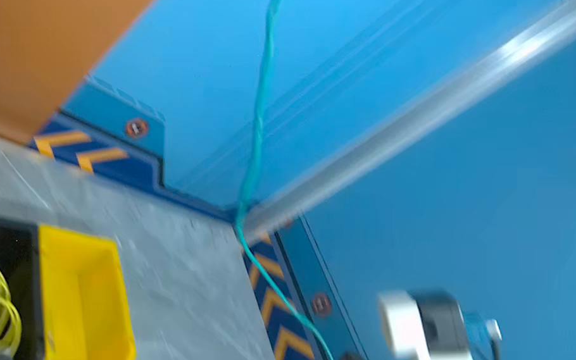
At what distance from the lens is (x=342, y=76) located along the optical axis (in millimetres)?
794

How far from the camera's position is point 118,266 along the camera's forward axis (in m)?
0.537

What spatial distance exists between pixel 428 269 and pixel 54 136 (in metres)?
0.708

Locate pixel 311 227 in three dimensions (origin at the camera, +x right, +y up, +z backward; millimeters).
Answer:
(42, -98, -1027)

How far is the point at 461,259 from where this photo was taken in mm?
872

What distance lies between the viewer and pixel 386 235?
3.096 feet

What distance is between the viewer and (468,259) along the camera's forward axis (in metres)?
0.865

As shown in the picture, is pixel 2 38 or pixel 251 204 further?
pixel 251 204

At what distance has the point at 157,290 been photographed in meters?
0.696

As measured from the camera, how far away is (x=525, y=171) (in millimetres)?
860

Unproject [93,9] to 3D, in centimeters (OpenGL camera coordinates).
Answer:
(-24.4, 20.3, -48.5)

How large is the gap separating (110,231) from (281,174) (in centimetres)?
42.7

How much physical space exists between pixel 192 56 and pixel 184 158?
236 millimetres

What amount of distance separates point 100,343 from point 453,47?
0.750 m

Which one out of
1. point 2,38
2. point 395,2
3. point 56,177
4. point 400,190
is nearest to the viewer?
point 2,38

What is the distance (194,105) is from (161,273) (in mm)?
279

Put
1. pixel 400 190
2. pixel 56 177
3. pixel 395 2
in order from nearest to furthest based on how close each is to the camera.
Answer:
pixel 56 177 < pixel 395 2 < pixel 400 190

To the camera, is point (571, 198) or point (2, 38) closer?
point (2, 38)

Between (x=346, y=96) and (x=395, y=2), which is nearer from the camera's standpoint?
(x=395, y=2)

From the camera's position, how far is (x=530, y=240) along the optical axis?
832mm

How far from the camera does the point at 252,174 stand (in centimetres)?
93.7

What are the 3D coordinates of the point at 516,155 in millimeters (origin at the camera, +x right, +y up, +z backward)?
(380, 47, -872)

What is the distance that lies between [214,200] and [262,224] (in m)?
0.150
